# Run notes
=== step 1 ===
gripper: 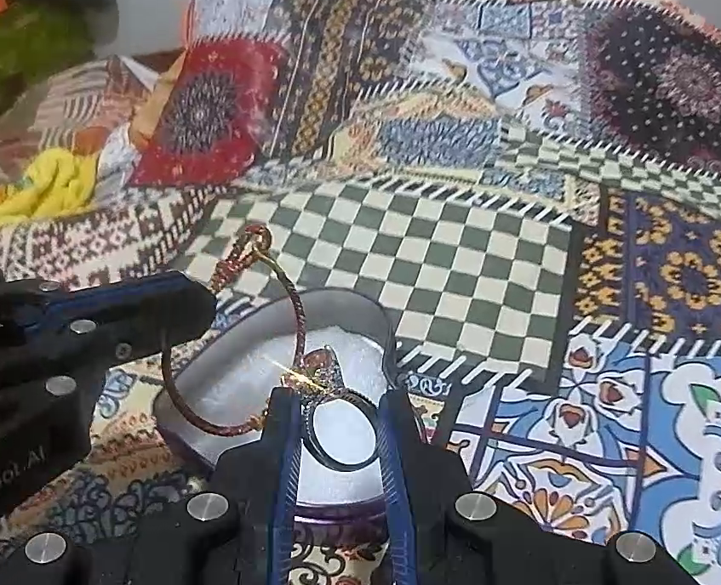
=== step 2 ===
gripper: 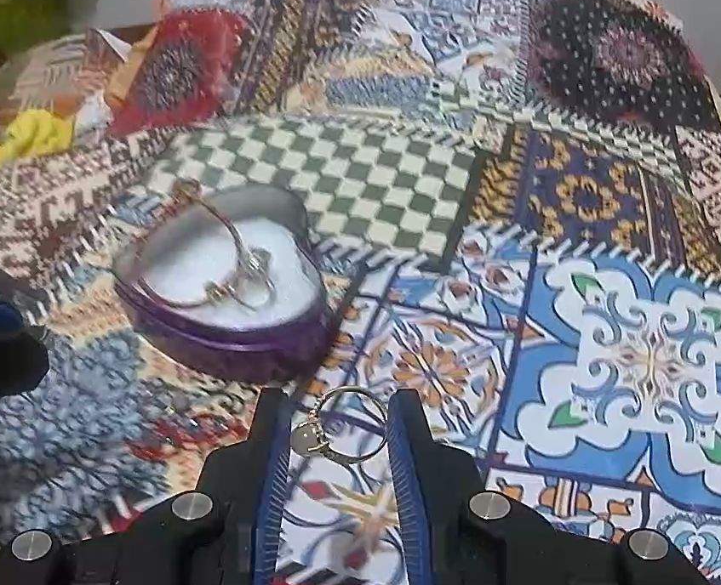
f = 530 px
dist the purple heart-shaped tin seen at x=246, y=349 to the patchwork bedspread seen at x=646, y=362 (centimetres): 18.1
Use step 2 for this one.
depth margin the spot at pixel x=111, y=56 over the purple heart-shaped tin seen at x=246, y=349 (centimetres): 71.5
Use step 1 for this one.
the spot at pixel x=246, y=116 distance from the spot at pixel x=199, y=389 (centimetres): 43.3
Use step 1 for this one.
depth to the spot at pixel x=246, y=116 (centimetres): 55.5
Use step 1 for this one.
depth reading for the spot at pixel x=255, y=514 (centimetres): 7.9
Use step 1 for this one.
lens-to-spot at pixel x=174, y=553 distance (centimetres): 6.6
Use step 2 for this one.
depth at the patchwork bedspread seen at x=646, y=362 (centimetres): 21.9
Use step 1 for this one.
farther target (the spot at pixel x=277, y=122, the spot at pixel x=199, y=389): spot at pixel x=277, y=122
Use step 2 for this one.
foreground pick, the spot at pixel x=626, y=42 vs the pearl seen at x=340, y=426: pearl seen at x=340, y=426
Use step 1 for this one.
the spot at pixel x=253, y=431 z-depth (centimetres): 18.8
